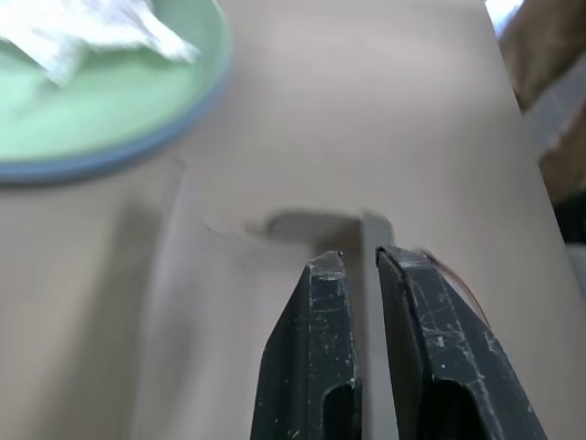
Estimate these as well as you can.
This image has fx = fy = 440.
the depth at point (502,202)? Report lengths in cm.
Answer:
23.9cm.
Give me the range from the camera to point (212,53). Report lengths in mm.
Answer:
That's 248mm.
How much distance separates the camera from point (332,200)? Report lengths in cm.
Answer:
Its depth is about 21.5cm.
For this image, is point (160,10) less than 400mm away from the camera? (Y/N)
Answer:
Y
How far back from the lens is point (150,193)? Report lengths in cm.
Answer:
Around 20.4cm.
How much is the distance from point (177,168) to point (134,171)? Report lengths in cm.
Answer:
1.9cm or so.
